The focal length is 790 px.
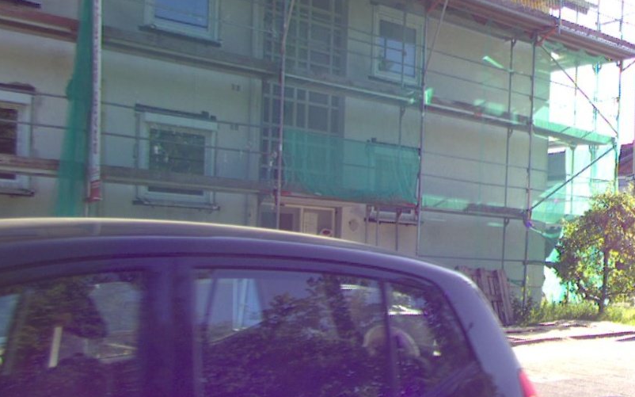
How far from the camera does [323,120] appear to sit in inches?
566

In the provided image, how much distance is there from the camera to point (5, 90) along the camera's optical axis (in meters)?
12.8

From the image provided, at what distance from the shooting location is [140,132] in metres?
13.7

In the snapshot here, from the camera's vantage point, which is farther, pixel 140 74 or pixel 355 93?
pixel 355 93

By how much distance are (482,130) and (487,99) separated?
0.73 m

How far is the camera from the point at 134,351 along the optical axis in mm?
2839

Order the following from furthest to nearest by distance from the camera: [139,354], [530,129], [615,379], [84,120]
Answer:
[530,129] > [84,120] > [615,379] > [139,354]

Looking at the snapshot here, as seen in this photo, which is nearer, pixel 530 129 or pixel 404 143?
pixel 404 143

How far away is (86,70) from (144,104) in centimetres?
99

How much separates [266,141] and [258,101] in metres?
1.17

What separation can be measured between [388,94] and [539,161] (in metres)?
5.36

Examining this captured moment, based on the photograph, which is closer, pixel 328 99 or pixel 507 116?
pixel 328 99

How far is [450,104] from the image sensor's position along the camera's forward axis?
16.0 meters

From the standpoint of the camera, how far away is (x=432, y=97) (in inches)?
620

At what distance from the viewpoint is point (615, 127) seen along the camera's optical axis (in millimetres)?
18473

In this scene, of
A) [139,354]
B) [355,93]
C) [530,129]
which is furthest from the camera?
[530,129]

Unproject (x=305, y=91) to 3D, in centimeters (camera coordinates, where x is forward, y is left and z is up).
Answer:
(1423, 14, 179)

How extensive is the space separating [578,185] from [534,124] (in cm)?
186

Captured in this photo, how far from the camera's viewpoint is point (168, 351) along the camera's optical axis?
9.55 ft

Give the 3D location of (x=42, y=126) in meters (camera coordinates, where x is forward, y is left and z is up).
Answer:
(13.13, 4.07, 1.01)

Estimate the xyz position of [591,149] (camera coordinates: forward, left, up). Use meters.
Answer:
(18.06, -6.52, 1.17)

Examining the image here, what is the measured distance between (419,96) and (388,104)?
3.19 ft

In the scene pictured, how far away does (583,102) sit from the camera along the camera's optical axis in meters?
17.9
